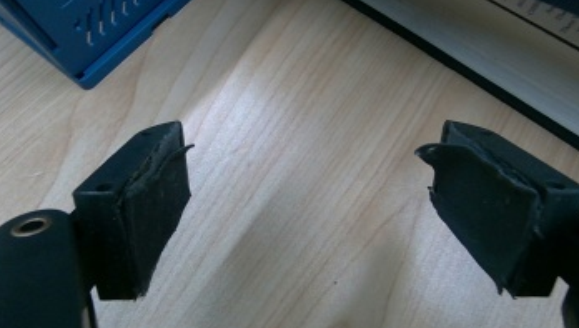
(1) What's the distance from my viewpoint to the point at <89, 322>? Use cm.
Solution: It's 5.2 cm away.
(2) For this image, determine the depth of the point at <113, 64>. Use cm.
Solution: 15.2 cm or so.
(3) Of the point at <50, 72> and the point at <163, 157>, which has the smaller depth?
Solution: The point at <163, 157> is the nearer one.
